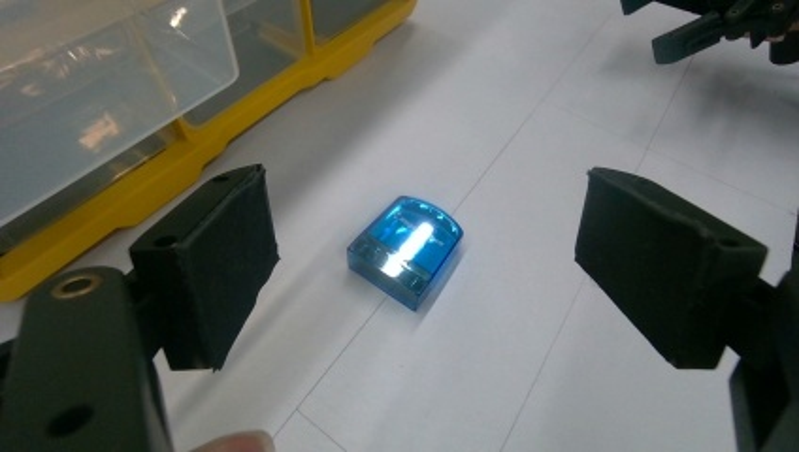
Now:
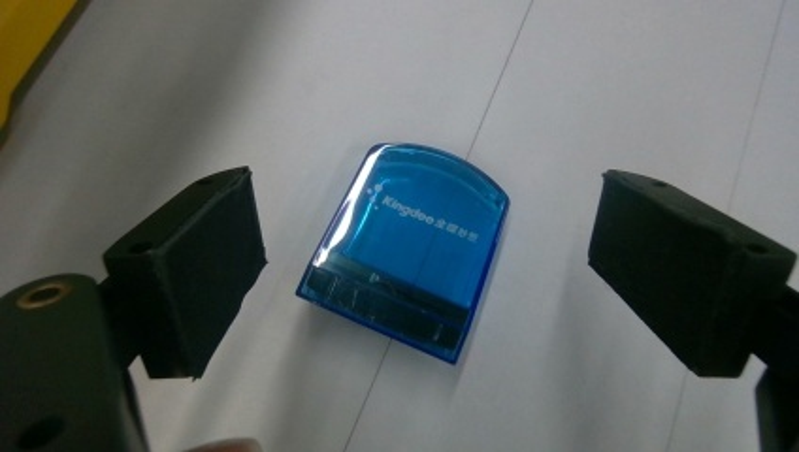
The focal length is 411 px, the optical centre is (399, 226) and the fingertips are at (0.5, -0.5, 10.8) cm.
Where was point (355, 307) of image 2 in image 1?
[374, 259]
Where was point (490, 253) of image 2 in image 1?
[448, 253]
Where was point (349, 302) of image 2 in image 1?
[371, 256]
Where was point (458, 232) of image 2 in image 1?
[434, 240]
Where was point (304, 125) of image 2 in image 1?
[362, 187]
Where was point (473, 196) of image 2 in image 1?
[445, 227]
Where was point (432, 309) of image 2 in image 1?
[414, 269]
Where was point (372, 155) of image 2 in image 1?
[397, 198]
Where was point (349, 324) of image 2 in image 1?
[364, 283]
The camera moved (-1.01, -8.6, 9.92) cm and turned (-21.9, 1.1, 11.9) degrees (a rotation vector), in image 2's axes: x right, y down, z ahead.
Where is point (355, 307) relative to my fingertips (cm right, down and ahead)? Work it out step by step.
Same point in image 1: (374, 259)
Lens distortion: small
Without the rotation = (374, 259) rotated by (21.9, -1.1, -11.9) degrees = (356, 105)
Parallax in y = 105 - 307 = -202 px
Pixels from centre = 105 - 226 = -121 px
Depth = (focal length * move down - pixels from centre * move ahead) / parallax = (411 * (-8.6) - (-121) * 9.92) / (-202) = (-3534.6 - (-1200.32)) / (-202) = -2334.28 / (-202) = 11.6 cm
Right of the camera = (x - centre x) * depth / focal length = (355 - 399) * 11.6 / 411 = -1.2 cm
Down from the camera = (y - centre y) * depth / focal length = (307 - 226) * 11.6 / 411 = 2.3 cm
From the fingertips = (right, down, depth) - fingertips = (-1.2, 2.3, 11.6) - (0.5, -0.5, 10.8) = (-1.7, 2.8, 0.8) cm
Is that point where the fingertips would close? no
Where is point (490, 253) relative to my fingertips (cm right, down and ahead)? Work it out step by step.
Same point in image 1: (448, 253)
Lens distortion: small
Without the rotation = (448, 253) rotated by (21.9, -1.1, -11.9) degrees = (430, 82)
Parallax in y = 82 - 253 = -171 px
Pixels from centre = 82 - 226 = -144 px
Depth = (focal length * move down - pixels from centre * move ahead) / parallax = (411 * (-8.6) - (-144) * 9.92) / (-171) = (-3534.6 - (-1428.48)) / (-171) = -2106.12 / (-171) = 12.3 cm
Right of the camera = (x - centre x) * depth / focal length = (490 - 399) * 12.3 / 411 = 2.7 cm
Down from the camera = (y - centre y) * depth / focal length = (253 - 226) * 12.3 / 411 = 0.8 cm
From the fingertips = (right, down, depth) - fingertips = (2.7, 0.8, 12.3) - (0.5, -0.5, 10.8) = (2.2, 1.3, 1.5) cm
Is that point where the fingertips would close? maybe
